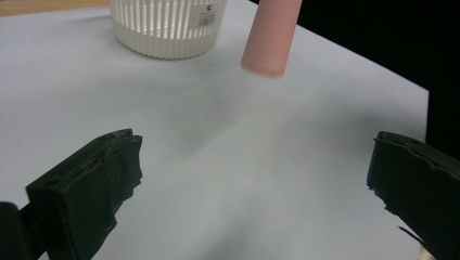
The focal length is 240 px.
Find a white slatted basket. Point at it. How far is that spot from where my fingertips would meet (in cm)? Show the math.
Where the fingertips would meet: pixel (250, 145), depth ≈ 11.4 cm
White slatted basket: pixel (168, 27), depth ≈ 27.3 cm
Forward = object depth - fingertip depth = 27.3 - 11.4 = 15.9 cm
Right of the fingertips ≈ -8.1 cm
Down from the fingertips ≈ -12.7 cm
Straight-line distance = sqrt(forward^2 + right^2 + down^2) = sqrt(15.9^2 + (-8.1)^2 + (-12.7)^2) = 21.9 cm
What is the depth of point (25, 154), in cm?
17.3
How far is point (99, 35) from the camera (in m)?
0.313
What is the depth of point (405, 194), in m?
0.073
